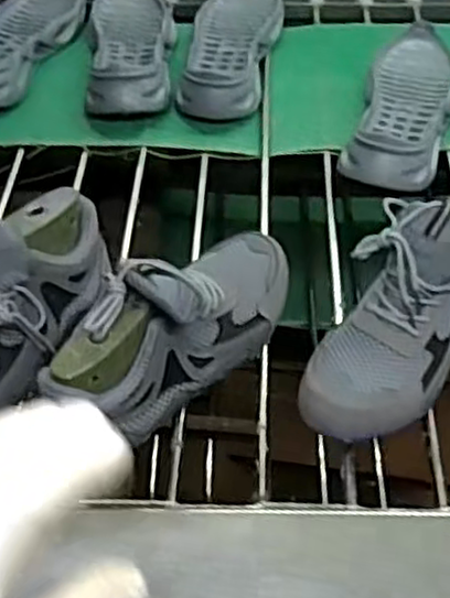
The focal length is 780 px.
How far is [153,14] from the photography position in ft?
3.448

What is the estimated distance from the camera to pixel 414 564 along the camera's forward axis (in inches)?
20.76

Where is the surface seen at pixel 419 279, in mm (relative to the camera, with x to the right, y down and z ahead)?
(154, -16, 620)

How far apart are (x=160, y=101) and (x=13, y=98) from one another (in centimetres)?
17.8

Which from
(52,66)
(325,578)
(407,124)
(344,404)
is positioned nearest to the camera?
(325,578)

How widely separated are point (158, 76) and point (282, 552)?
59.6 centimetres

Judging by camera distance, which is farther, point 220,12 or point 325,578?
point 220,12

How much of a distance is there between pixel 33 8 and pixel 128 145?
28.8 centimetres

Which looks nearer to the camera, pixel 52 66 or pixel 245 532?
pixel 245 532

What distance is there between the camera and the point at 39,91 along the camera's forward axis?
96.7 centimetres

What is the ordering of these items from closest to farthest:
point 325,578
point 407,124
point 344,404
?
point 325,578 < point 344,404 < point 407,124

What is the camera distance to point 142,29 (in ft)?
3.419

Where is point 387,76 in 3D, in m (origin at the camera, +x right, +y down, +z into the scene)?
(0.200, -0.275, 0.964)

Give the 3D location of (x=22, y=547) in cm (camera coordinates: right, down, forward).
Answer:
(-8.1, 10.0, 31.4)

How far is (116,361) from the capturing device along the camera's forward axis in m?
0.583

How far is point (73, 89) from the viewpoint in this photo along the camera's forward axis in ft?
3.199

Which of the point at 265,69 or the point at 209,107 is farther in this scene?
the point at 265,69

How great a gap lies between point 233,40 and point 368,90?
0.665 ft

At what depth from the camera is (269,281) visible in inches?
27.21

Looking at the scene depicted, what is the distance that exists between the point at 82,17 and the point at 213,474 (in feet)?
2.043

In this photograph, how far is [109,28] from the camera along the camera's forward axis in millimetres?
1034

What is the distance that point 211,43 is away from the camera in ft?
3.291

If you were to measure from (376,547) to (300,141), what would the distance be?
0.505 meters
